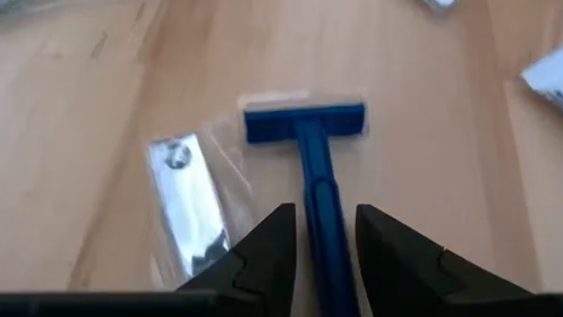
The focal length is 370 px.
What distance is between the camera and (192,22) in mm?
150

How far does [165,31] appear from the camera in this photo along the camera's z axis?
14.8cm

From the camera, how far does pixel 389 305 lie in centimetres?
7.8

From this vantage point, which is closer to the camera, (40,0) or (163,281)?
(163,281)

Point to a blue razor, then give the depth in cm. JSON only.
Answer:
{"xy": [305, 125], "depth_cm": 11.8}

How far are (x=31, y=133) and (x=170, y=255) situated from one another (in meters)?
0.07

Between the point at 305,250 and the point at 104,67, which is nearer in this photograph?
the point at 305,250

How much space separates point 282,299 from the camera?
80 mm

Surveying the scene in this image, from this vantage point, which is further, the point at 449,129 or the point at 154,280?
the point at 449,129

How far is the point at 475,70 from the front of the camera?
14.3cm

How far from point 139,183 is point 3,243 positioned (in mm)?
41

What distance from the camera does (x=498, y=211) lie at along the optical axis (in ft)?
0.39

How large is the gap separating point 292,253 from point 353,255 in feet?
0.09

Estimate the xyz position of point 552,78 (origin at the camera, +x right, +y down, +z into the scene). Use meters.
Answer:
(0.100, -0.030, 0.131)

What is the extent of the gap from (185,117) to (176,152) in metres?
0.03

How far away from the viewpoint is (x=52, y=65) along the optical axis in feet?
0.46

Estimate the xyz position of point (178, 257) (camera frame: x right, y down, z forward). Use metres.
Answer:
(-0.030, 0.029, 0.107)

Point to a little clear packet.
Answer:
(187, 196)

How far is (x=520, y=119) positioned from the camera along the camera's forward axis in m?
0.13
